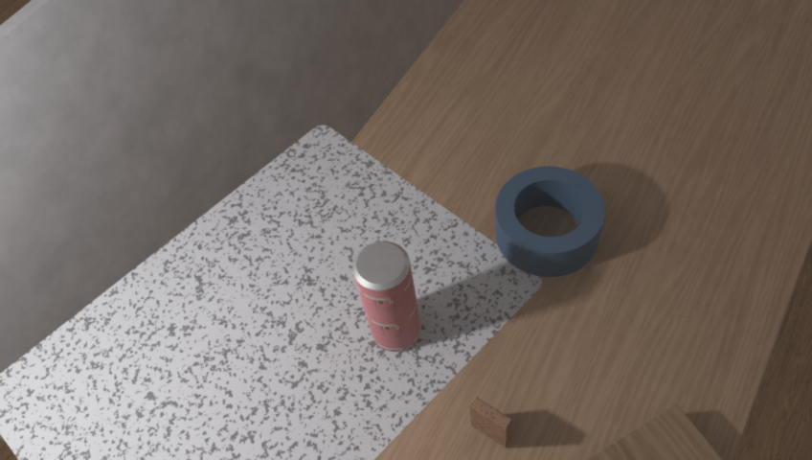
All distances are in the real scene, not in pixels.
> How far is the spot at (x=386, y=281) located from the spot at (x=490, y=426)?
about 167 mm
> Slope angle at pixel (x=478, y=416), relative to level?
about 89°
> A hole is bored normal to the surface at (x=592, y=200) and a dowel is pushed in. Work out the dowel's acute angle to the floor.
about 90°
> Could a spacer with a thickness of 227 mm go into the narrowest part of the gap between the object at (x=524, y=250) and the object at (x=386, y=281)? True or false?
false
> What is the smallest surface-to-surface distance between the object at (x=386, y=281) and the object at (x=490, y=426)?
about 100 mm
